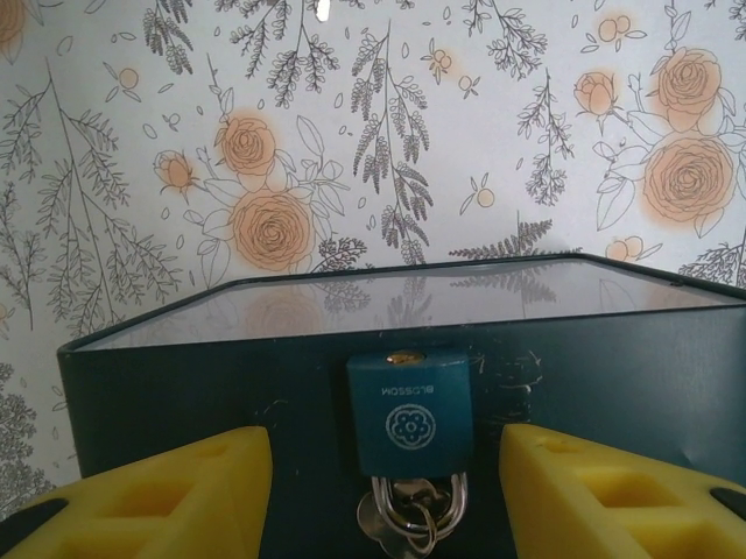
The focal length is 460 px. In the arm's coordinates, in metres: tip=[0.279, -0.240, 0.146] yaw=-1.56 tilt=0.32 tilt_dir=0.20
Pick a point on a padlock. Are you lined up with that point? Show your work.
Padlock: pixel (409, 414)
Where the gripper would land: (379, 448)
Error right in the picture ≈ 0.006 m
Error up in the picture ≈ 0.009 m
Picture right, in the arm's axes = (cos(yaw), sin(yaw)) = (cos(-1.56), sin(-1.56)) = (0.011, -1.000)
Picture up, in the arm's axes = (-sin(yaw), cos(yaw)) = (1.000, 0.011)
Move = error right · picture right + error up · picture up = 0.006 · (0.011, -1.000) + 0.009 · (1.000, 0.011) = (0.009, -0.006) m
Target = tip + move = (0.279, -0.240) + (0.009, -0.006) = (0.288, -0.246) m
Distance to move = √(0.009² + (-0.006)²) = 0.011 m
Lined up (within 0.02 m)? 0.011 < 0.02, so yes
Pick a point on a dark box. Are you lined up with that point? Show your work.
Dark box: pixel (175, 396)
Where the gripper would land: (379, 448)
Error right in the picture ≈ -0.046 m
Error up in the picture ≈ 0.007 m
Picture right, in the arm's axes = (cos(yaw), sin(yaw)) = (cos(-1.56), sin(-1.56)) = (0.011, -1.000)
Picture up, in the arm's axes = (-sin(yaw), cos(yaw)) = (1.000, 0.011)
Move = error right · picture right + error up · picture up = -0.046 · (0.011, -1.000) + 0.007 · (1.000, 0.011) = (0.006, 0.046) m
Target = tip + move = (0.279, -0.240) + (0.006, 0.046) = (0.285, -0.194) m
Distance to move = √(0.006² + 0.046²) = 0.046 m
Lined up (within 0.02 m)? 0.046 ≥ 0.02, so no
